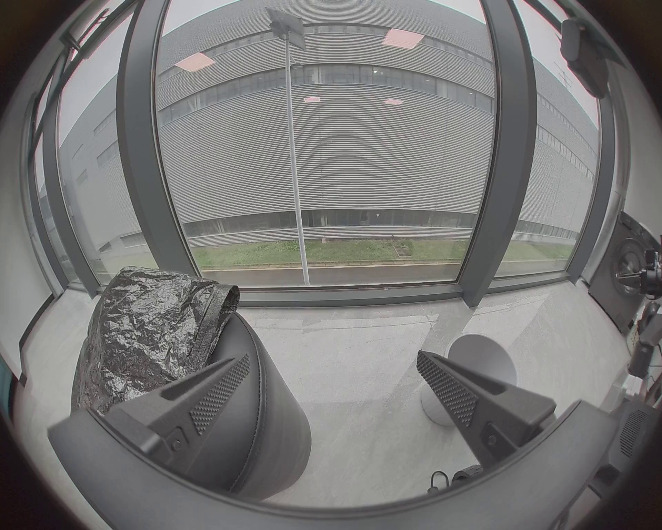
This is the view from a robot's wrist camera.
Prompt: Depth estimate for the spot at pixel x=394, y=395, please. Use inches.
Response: 17.6 in

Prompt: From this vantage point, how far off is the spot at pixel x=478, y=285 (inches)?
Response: 25.0 in

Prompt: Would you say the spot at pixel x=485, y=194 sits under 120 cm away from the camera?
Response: yes

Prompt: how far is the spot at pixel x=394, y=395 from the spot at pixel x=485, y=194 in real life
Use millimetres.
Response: 821 mm

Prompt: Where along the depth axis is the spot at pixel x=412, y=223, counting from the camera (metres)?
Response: 0.628 m

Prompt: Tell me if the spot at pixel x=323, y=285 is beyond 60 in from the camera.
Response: no

